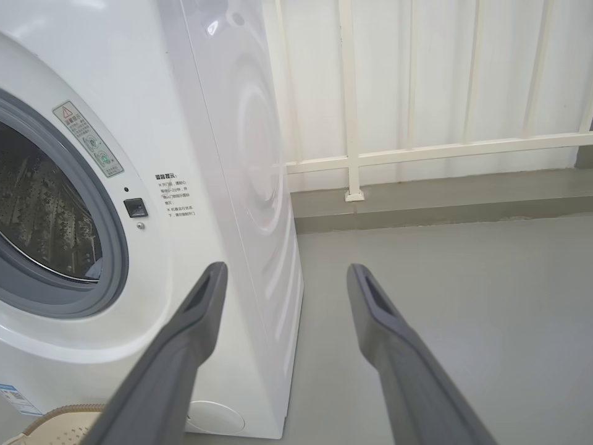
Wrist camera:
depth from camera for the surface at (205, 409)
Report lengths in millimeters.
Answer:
approx. 449mm
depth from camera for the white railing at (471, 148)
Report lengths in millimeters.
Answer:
approx. 1031mm
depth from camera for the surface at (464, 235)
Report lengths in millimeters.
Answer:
approx. 987mm
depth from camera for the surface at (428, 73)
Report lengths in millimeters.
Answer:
approx. 982mm
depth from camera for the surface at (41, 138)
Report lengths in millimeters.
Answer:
approx. 282mm
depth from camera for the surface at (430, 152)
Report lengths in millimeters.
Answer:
approx. 1044mm
